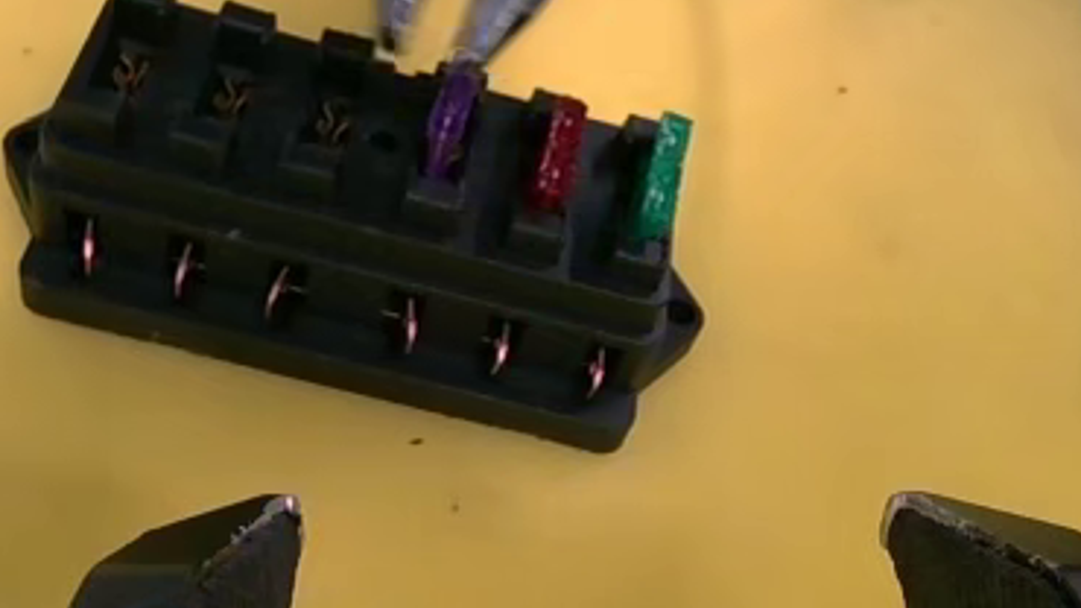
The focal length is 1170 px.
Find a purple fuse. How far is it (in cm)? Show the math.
Position in the image: (460, 89)
Edge pixels: (432, 176), (467, 61)
Size in the image = √((467 − 432)² + (176 − 61)²) = 120 px
True size ≈ 1.8 cm
Depth = focal length × true size ÷ size in the image = 1170 × 1.8 ÷ 120 = 17.6 cm
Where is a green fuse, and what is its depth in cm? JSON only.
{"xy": [652, 214], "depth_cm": 17.6}
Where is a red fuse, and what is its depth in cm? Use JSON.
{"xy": [550, 191], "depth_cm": 17.3}
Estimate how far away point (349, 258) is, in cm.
17.4
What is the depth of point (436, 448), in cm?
19.2
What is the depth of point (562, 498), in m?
0.193
